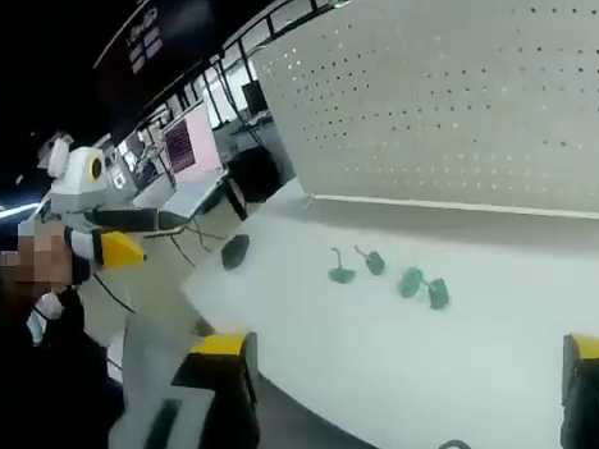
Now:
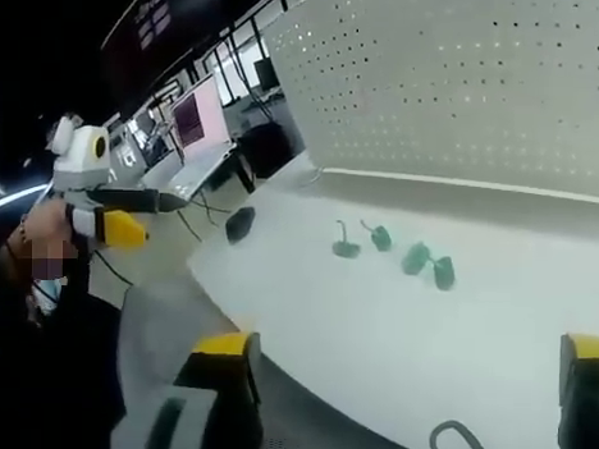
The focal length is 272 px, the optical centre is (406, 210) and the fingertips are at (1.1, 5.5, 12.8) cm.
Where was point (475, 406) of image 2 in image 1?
[475, 421]
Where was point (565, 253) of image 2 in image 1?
[554, 269]
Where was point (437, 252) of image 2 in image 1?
[430, 275]
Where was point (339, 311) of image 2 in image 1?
[338, 335]
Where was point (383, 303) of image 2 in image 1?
[380, 326]
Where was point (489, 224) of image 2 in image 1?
[480, 245]
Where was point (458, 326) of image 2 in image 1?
[454, 345]
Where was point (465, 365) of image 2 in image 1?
[463, 382]
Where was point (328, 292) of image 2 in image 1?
[326, 317]
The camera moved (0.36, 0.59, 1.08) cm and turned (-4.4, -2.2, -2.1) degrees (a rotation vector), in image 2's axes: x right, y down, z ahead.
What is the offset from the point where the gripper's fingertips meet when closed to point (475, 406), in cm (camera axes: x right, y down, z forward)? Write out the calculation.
Match in image 1: (475, 421)
Lens distortion: too large to triangulate
Depth ≈ 19.3 cm
Right of the camera ≈ 6.2 cm
Down from the camera ≈ 17.8 cm
From the fingertips = (right, down, depth) - fingertips = (6.2, 17.8, 19.3) - (1.1, 5.5, 12.8) = (5.1, 12.3, 6.5) cm
Is that point where the fingertips would close? no
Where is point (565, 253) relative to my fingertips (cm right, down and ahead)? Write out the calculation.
Match in image 1: (554, 269)
Lens distortion: too large to triangulate
Depth ≈ 29.7 cm
Right of the camera ≈ 19.9 cm
Down from the camera ≈ 5.5 cm
From the fingertips = (right, down, depth) - fingertips = (19.9, 5.5, 29.7) - (1.1, 5.5, 12.8) = (18.8, 0.0, 16.9) cm
Is that point where the fingertips would close? no
